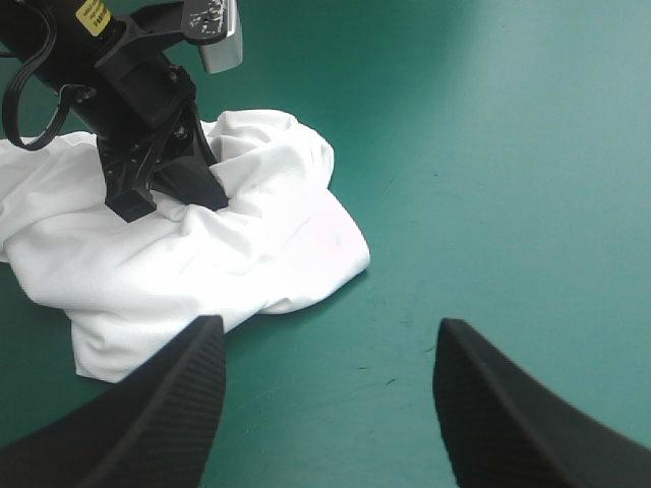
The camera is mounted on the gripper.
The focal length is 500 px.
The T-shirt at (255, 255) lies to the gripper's left.
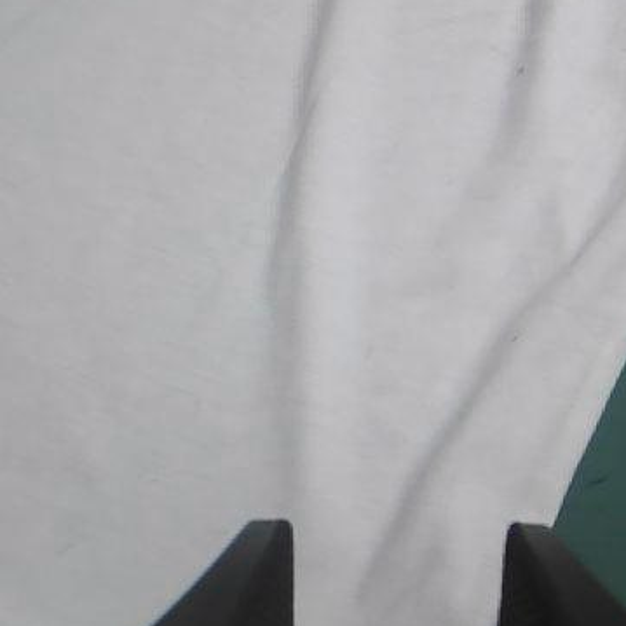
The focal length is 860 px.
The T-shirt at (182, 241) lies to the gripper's left.
